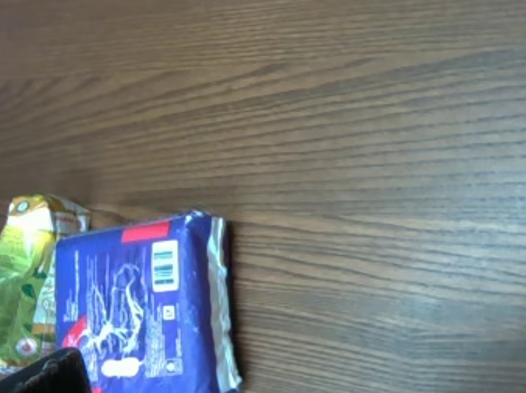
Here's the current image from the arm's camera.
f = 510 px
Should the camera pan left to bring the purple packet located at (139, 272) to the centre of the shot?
yes
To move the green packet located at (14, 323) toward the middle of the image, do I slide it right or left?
right
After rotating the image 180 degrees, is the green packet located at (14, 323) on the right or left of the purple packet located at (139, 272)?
right
